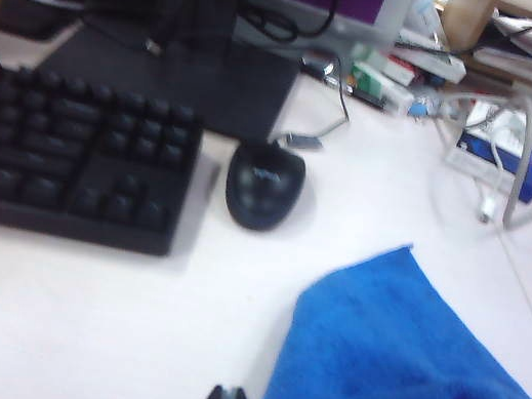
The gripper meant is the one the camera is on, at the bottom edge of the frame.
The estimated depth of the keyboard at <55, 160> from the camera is 302 mm.
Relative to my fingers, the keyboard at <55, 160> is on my left.
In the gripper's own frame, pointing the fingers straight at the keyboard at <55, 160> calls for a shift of 133 mm left and 41 mm down.
